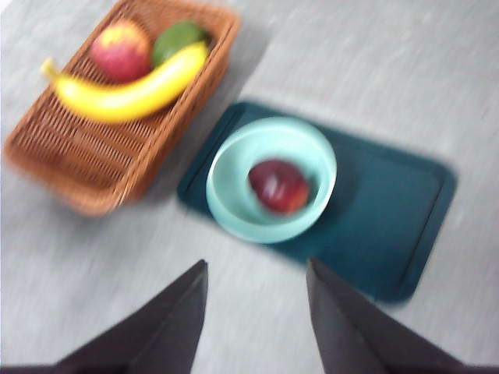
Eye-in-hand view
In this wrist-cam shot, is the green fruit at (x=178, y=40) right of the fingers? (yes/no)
No.
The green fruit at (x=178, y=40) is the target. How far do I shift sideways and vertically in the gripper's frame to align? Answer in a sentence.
Aligning the claw with the green fruit at (x=178, y=40) in the gripper frame takes 3.6 in left and 3.2 in up.
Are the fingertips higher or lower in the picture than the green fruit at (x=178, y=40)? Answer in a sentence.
In the picture, the fingertips appear lower than the green fruit at (x=178, y=40).
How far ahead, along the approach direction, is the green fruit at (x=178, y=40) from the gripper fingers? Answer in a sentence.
Along the gripper's pointing direction, the green fruit at (x=178, y=40) lies ahead of the fingertips by 13.7 in.
